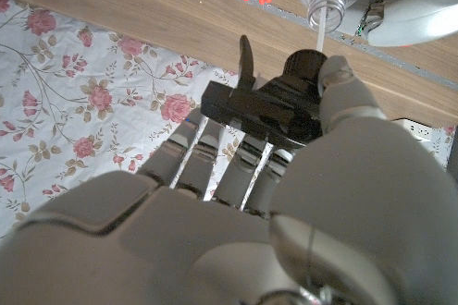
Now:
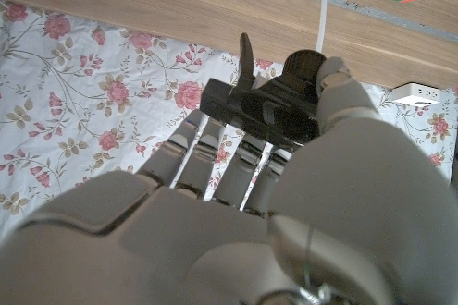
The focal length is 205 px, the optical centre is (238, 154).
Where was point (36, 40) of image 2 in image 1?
[16, 34]
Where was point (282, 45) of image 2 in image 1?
[275, 68]
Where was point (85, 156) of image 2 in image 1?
[57, 162]
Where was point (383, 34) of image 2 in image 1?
[378, 71]
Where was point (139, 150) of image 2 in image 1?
[116, 160]
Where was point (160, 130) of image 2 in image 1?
[141, 142]
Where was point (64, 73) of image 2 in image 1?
[43, 72]
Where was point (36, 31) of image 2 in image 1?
[17, 25]
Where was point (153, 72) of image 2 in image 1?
[140, 80]
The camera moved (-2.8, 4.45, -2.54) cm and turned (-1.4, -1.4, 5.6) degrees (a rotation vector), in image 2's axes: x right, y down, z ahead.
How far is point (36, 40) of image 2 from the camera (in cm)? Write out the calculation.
In image 1: (16, 34)
Lens distortion: small, but non-square pixels can throw off triangulation
Depth ≈ 53.0 cm
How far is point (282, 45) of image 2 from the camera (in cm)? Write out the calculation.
In image 1: (275, 68)
Lens distortion: small, but non-square pixels can throw off triangulation
Depth ≈ 58.5 cm
